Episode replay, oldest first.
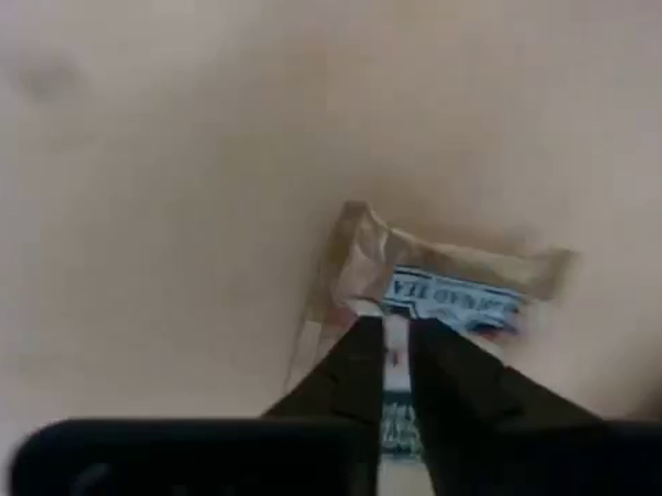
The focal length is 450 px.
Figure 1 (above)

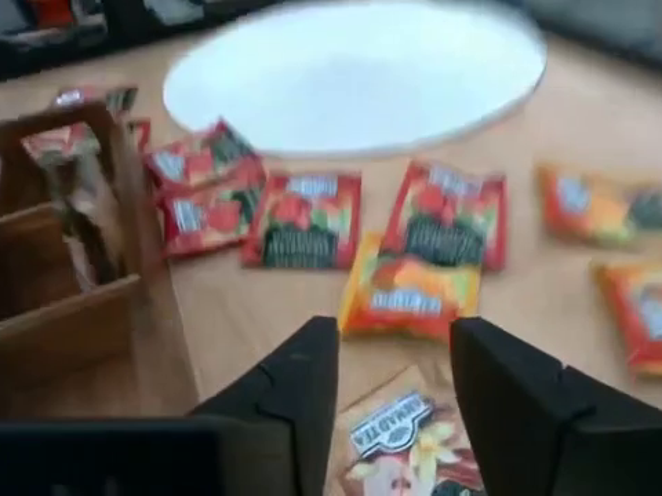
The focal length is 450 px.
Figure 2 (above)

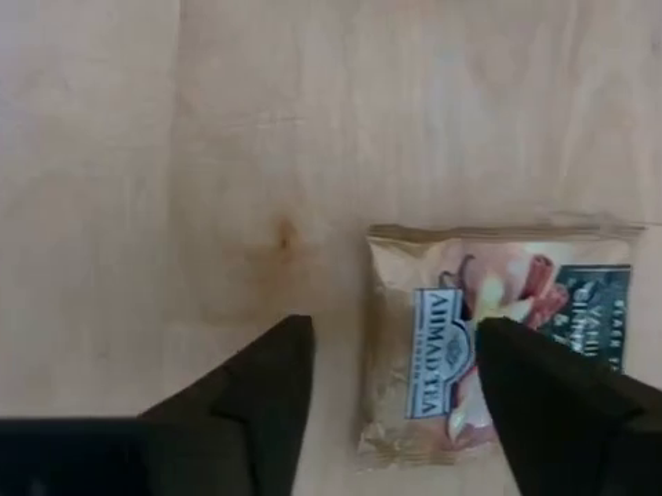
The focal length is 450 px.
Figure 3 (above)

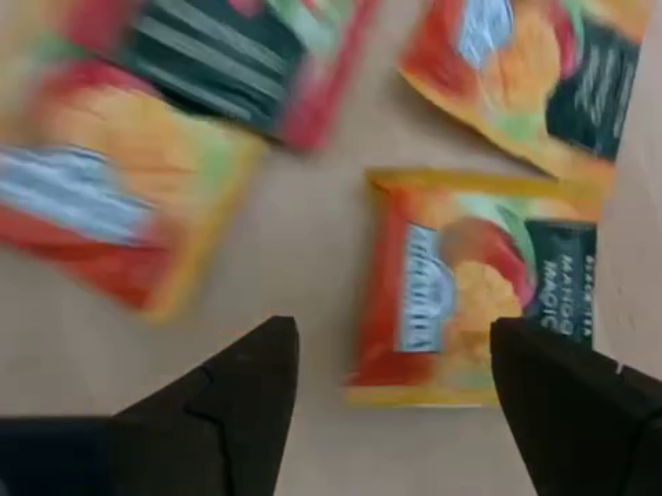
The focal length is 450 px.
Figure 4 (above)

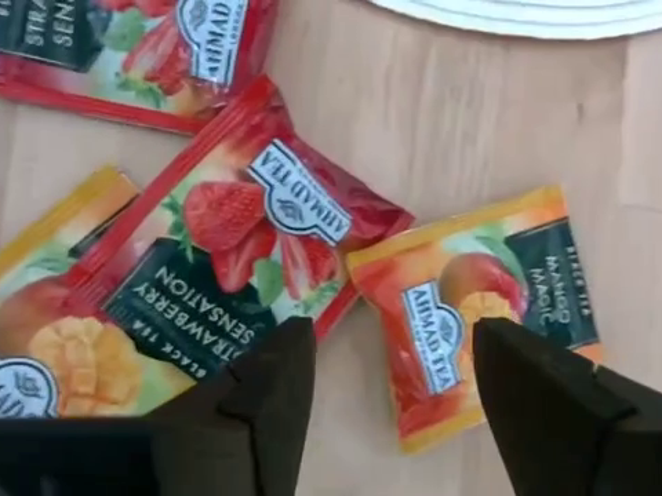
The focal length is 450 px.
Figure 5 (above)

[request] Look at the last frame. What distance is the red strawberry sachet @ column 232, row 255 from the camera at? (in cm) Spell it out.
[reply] Twelve centimetres
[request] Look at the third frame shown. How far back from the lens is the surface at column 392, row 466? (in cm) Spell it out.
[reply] Eleven centimetres
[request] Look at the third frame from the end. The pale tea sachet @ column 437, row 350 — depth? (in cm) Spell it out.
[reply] Ten centimetres
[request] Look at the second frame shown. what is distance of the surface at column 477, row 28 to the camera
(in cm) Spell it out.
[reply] Forty-five centimetres
